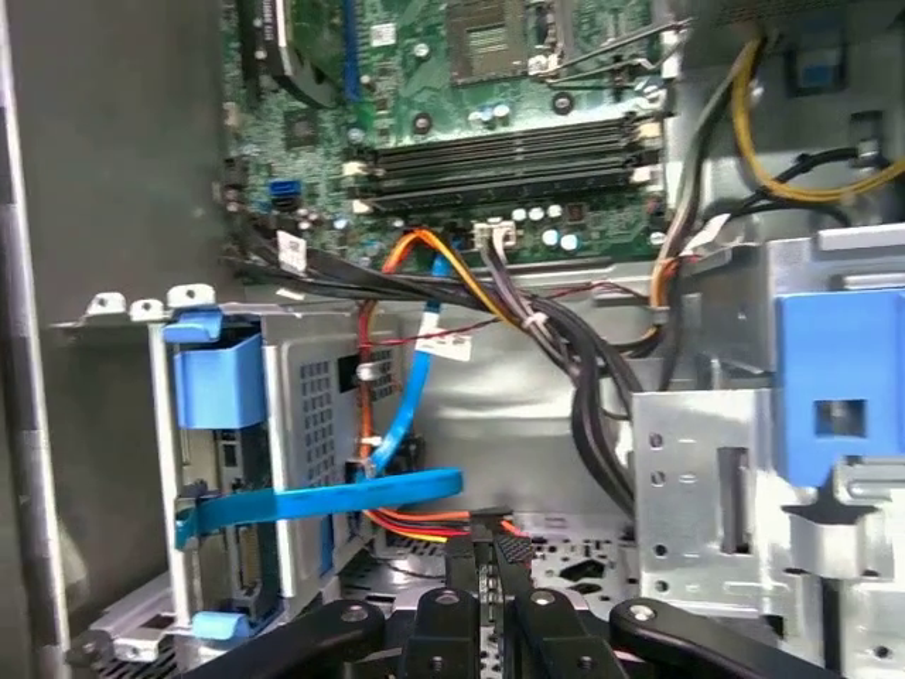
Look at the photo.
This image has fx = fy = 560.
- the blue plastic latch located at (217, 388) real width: 1.1 in
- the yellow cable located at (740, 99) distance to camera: 9.7 in
